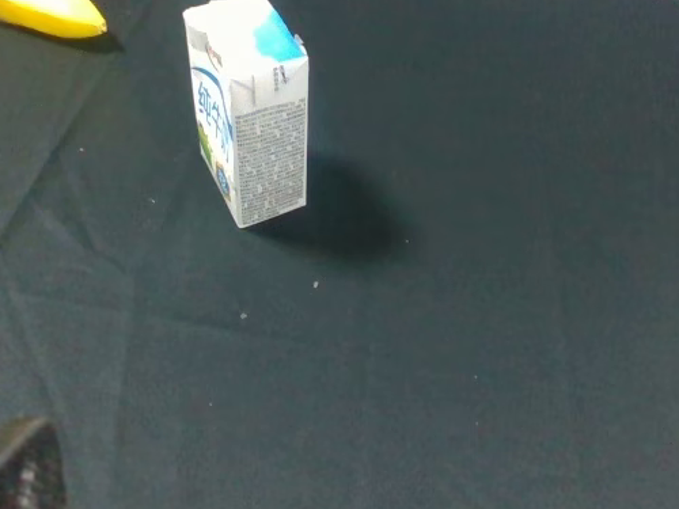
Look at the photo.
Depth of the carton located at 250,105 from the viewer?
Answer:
393 mm
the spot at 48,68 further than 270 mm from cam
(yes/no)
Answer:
yes
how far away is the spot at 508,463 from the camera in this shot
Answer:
392 mm
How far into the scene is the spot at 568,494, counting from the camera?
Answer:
384 mm
